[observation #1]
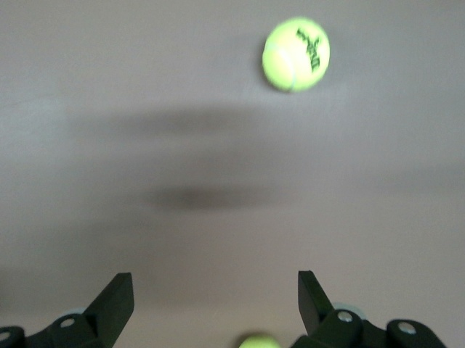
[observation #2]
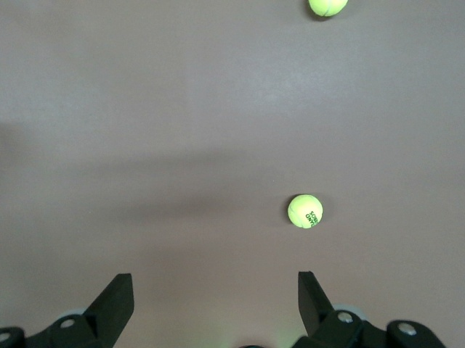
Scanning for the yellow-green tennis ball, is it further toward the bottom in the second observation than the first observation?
yes

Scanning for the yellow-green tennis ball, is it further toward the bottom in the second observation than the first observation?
yes

